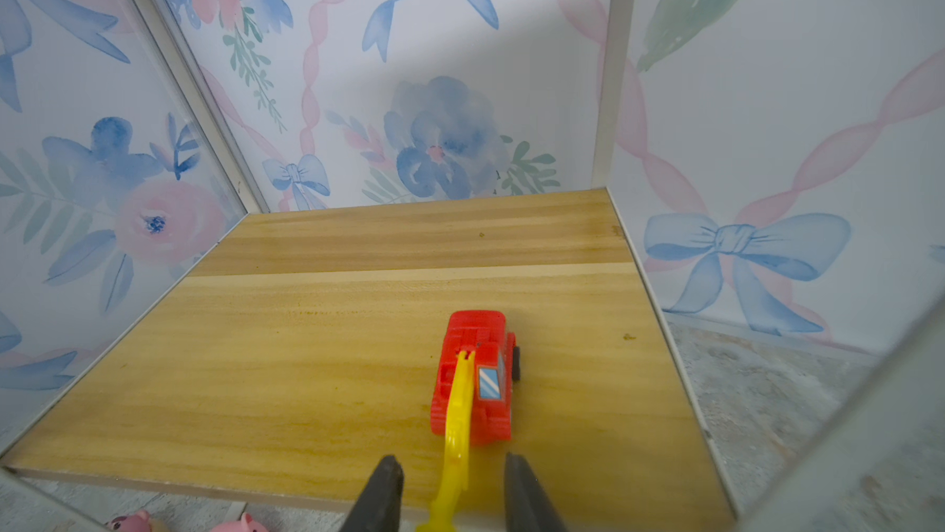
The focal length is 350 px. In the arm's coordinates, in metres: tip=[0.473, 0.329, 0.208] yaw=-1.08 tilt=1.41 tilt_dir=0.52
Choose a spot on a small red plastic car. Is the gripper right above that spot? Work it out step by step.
Small red plastic car: pixel (478, 378)
Spot straight below the gripper: (451, 485)
Error right in the image ≈ 0.010 m
Error up in the image ≈ 0.031 m
Image right, in the arm's axes = (cos(yaw), sin(yaw)) = (cos(-1.08), sin(-1.08)) = (0.471, -0.882)
Image up, in the arm's axes = (-sin(yaw), cos(yaw)) = (0.882, 0.471)
Move = error right · image right + error up · image up = 0.010 · (0.471, -0.882) + 0.031 · (0.882, 0.471) = (0.032, 0.006) m
Target = tip + move = (0.473, 0.329) + (0.032, 0.006) = (0.505, 0.335) m
Length of the move = √(0.032² + 0.006²) = 0.033 m
Lined up (within 0.02 m)? 0.033 ≥ 0.02, so no
